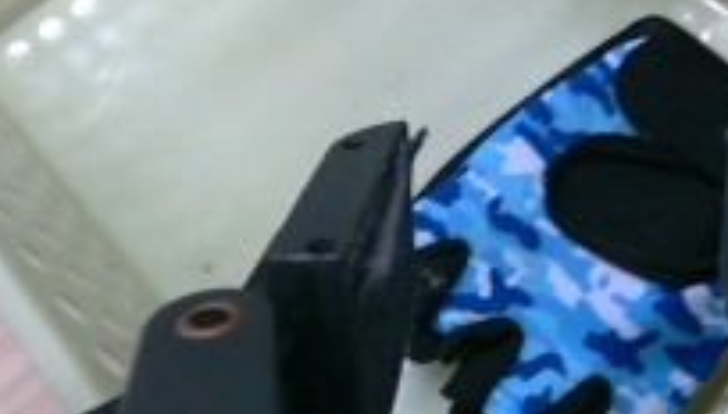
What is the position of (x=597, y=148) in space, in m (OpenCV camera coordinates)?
(0.063, -0.016, 0.203)

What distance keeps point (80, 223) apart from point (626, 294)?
15.1 centimetres

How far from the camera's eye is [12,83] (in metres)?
0.285

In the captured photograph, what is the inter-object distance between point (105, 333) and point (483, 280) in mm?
86

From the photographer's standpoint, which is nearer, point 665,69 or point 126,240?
point 665,69

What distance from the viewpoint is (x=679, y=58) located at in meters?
0.199

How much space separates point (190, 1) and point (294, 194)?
0.089m

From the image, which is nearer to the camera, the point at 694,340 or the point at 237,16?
the point at 694,340

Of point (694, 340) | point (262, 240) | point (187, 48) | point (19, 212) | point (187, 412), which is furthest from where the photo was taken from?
point (187, 48)

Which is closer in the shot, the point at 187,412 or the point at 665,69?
the point at 187,412

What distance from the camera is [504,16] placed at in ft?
0.833

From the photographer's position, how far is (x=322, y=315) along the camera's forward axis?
7.3 cm

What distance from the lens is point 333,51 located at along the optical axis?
0.263 metres

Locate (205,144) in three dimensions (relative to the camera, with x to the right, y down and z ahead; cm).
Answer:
(-4.9, -2.0, 25.8)

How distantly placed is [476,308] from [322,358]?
0.127 m

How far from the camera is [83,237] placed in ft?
0.742

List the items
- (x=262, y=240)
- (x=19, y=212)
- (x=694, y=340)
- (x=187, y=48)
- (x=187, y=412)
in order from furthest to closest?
(x=187, y=48) → (x=262, y=240) → (x=19, y=212) → (x=694, y=340) → (x=187, y=412)

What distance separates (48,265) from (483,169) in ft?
0.342

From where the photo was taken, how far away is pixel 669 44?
201mm

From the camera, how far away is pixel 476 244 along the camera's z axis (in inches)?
7.97

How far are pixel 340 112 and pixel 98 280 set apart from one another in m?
0.087

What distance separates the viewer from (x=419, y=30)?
25.9 cm

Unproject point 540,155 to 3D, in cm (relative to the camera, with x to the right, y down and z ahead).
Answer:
(4.8, -1.4, 20.6)
